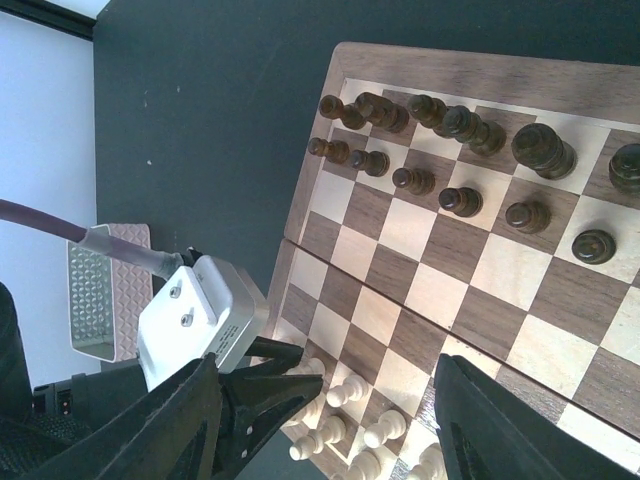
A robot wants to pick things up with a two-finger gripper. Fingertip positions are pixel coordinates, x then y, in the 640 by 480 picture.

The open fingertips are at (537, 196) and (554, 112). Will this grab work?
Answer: Yes

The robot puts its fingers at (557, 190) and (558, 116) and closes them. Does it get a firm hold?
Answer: Yes

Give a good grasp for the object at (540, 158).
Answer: [[514, 190], [587, 114]]

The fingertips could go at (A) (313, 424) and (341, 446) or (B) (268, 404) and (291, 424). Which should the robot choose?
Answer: A

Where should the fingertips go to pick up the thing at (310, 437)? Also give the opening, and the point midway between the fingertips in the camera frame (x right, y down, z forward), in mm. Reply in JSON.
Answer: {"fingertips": [[320, 461], [334, 407]], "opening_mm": 42, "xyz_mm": [7, 129, 259]}

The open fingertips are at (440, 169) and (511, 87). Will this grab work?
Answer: Yes

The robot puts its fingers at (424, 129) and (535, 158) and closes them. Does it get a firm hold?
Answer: No

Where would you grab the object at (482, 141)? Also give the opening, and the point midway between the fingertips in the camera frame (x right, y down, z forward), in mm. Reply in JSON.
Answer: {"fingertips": [[456, 167], [502, 99]], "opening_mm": 36, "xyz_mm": [78, -51, 186]}

